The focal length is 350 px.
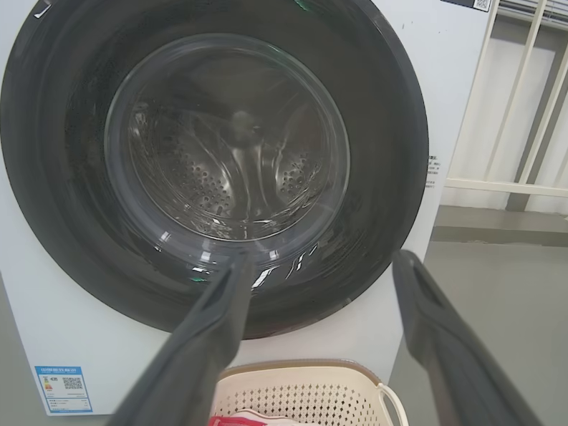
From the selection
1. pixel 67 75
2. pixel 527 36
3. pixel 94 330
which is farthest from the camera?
pixel 527 36

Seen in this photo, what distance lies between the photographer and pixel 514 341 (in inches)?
34.34

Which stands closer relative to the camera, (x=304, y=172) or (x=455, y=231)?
(x=304, y=172)

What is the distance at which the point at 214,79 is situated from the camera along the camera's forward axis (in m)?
0.445

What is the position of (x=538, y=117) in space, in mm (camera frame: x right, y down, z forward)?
(1233, -469, 1574)

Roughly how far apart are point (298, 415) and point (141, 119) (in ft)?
1.763

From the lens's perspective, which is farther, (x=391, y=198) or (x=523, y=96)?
(x=523, y=96)

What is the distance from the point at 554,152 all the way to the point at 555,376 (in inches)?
53.07

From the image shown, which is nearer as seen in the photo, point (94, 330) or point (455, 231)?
point (94, 330)

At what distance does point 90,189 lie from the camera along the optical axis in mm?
445

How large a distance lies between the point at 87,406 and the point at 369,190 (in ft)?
1.910

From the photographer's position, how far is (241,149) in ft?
1.643

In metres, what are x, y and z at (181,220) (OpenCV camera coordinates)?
(-0.147, 0.014, 0.527)

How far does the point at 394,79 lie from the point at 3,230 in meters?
0.515

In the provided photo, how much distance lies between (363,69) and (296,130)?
121 mm

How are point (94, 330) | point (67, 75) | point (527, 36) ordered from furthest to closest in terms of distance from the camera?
point (527, 36)
point (94, 330)
point (67, 75)

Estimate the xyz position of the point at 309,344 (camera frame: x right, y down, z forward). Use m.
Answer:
(0.043, 0.223, 0.579)

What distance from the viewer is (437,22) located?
0.412 metres

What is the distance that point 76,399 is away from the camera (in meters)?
0.586

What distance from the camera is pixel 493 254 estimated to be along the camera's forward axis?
53.45 inches

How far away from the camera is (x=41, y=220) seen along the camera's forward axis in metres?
0.434

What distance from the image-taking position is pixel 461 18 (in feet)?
1.350

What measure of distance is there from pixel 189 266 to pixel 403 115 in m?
0.353
